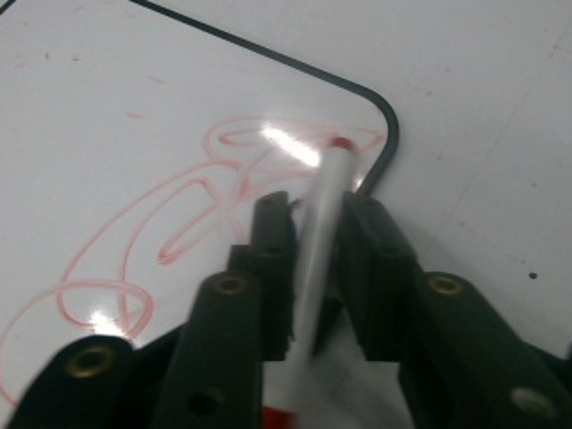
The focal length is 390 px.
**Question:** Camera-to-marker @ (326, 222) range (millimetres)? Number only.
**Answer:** 97

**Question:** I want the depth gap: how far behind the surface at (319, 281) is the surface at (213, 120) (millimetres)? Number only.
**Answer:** 48

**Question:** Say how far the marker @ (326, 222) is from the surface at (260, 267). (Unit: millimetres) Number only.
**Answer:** 28

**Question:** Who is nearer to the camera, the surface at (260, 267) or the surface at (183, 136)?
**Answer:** surface at (260, 267)

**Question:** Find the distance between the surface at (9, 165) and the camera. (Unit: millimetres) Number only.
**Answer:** 151

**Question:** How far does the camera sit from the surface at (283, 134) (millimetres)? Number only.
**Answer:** 133

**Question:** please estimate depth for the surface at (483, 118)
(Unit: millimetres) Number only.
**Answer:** 125

